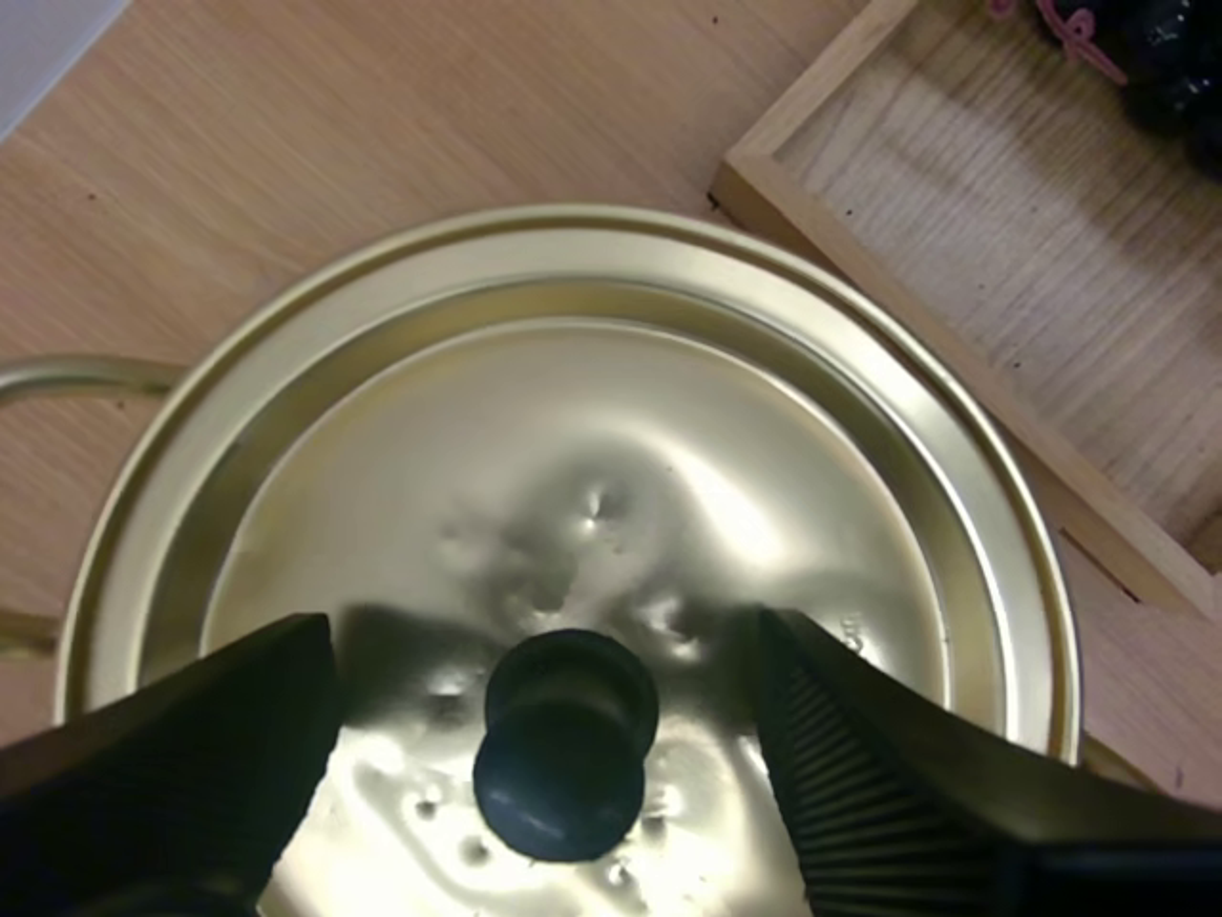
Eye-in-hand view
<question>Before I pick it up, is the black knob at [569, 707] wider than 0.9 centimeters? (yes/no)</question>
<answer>Yes.</answer>
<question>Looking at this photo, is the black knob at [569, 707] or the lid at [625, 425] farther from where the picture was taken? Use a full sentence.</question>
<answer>Between the black knob at [569, 707] and the lid at [625, 425], the greater distance from the camera belongs to the lid.</answer>
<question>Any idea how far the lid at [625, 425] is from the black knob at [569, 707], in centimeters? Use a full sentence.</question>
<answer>The actual distance between the lid at [625, 425] and the black knob at [569, 707] is close to 4.8 centimeters.</answer>
